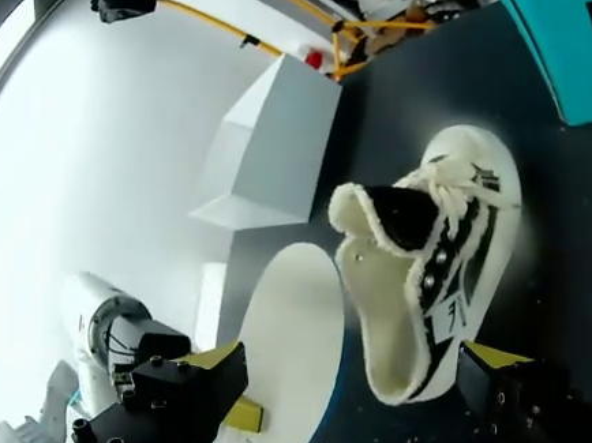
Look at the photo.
The extra depth of the surface at <153, 325> over the surface at <569, 90> is 4.8 inches.
From the camera's viewpoint, the farther of the surface at <321, 180> and the surface at <493, 423> is the surface at <321, 180>.
Straight-line distance, the surface at <569, 90> to the surface at <321, 180>: 15.5 inches.
From where the picture was taken, the surface at <194, 72> is about 62.4 inches away.
The camera sees the surface at <459, 154> at a depth of 7.9 inches.
Looking through the camera, the surface at <332, 42> is about 76.1 inches away.
